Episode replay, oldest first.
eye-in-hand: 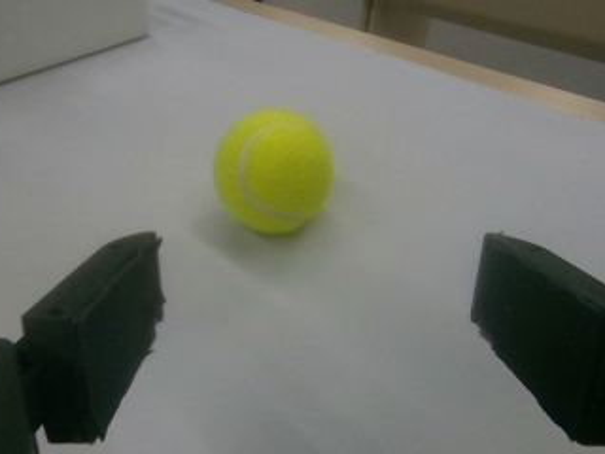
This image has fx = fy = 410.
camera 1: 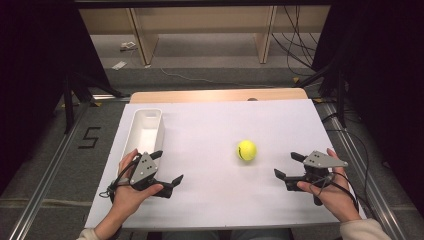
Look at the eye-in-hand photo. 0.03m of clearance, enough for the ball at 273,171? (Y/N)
N
